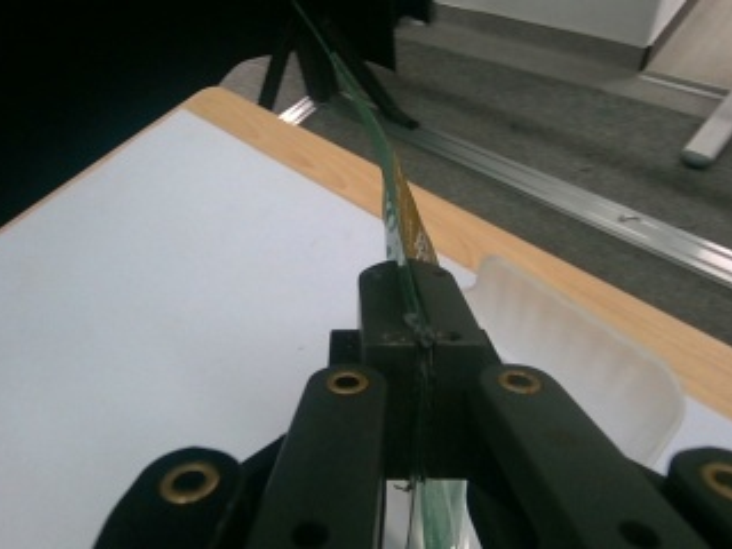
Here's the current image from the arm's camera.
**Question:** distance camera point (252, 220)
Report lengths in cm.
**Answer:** 46.0 centimetres

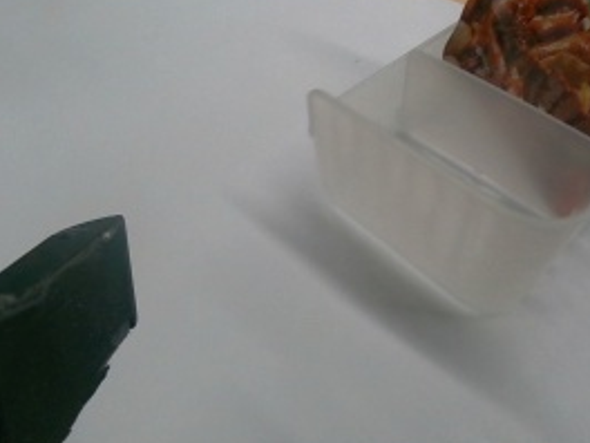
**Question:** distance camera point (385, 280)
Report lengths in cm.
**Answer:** 26.1 centimetres

